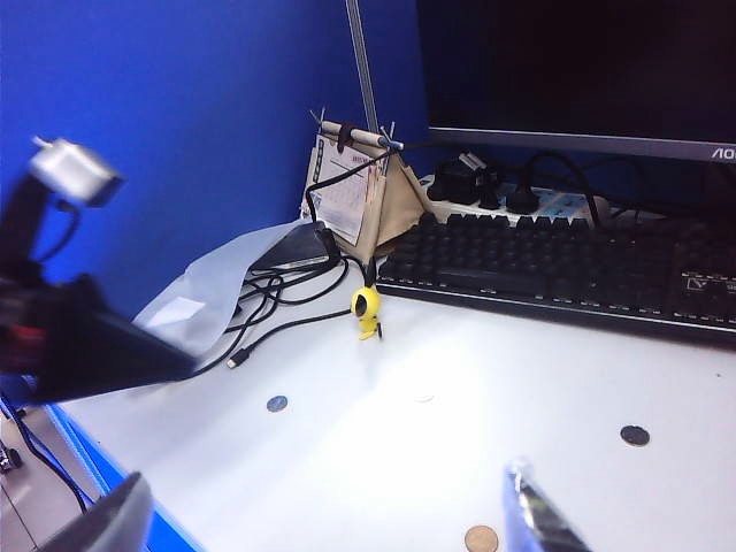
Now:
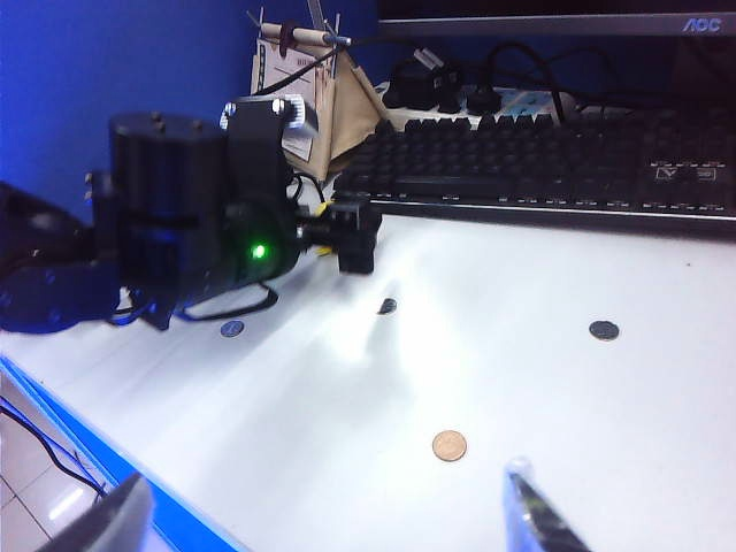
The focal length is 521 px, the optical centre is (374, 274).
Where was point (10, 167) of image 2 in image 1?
[92, 239]
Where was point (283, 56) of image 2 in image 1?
[340, 152]
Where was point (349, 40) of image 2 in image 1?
[401, 145]
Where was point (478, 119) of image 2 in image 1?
[517, 217]
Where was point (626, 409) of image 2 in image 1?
[654, 518]
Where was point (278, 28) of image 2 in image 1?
[338, 127]
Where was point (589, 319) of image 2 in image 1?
[620, 423]
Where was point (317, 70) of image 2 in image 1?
[371, 168]
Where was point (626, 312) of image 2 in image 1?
[656, 418]
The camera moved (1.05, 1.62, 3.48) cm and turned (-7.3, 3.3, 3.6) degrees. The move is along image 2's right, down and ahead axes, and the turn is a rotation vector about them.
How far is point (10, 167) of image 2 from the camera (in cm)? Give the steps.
Match in image 1: (92, 239)
Lens distortion: small
With the camera's turn undone = (92, 239) rotated by (7.3, -3.3, -3.6) degrees = (43, 189)
Parallax in x = 43 - 10 = 33 px
Pixels from centre = 43 - 374 = -331 px
Depth = (focal length * move right - pixels from centre * move ahead) / parallax = (521 * 1.05 - (-331) * 3.48) / 33 = (547.05 - (-1151.88)) / 33 = 1698.93 / 33 = 51.5 cm
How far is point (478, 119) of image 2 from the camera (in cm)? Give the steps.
Match in image 1: (517, 217)
Lens distortion: small
With the camera's turn undone = (517, 217) rotated by (7.3, -3.3, -3.6) degrees = (482, 142)
Parallax in y = 142 - 119 = 23 px
Pixels from centre = 142 - 274 = -132 px
Depth = (focal length * move down - pixels from centre * move ahead) / parallax = (521 * 1.62 - (-132) * 3.48) / 23 = (844.02 - (-459.36)) / 23 = 1303.38 / 23 = 56.7 cm
